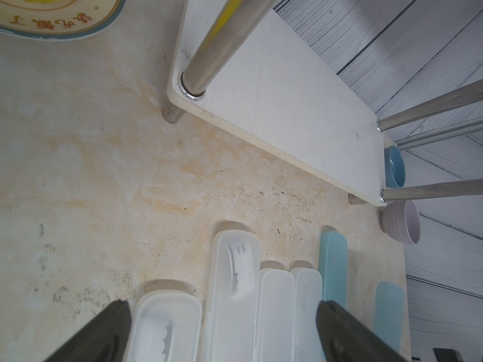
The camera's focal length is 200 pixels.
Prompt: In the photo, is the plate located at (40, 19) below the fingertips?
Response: No.

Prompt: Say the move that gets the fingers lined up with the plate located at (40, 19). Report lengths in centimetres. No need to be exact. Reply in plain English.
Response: Translate 16 cm left and 14 cm up.

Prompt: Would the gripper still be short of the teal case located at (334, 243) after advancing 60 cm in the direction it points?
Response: no

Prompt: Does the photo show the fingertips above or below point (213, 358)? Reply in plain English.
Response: The fingertips appear above point (213, 358) in the photo.

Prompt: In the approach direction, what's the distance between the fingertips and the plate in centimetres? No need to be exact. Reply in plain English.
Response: 17 cm from the fingertips.

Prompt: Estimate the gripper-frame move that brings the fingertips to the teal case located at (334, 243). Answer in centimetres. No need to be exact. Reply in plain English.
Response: The gripper should go 23 cm right, 18 cm down and 25 cm forward.

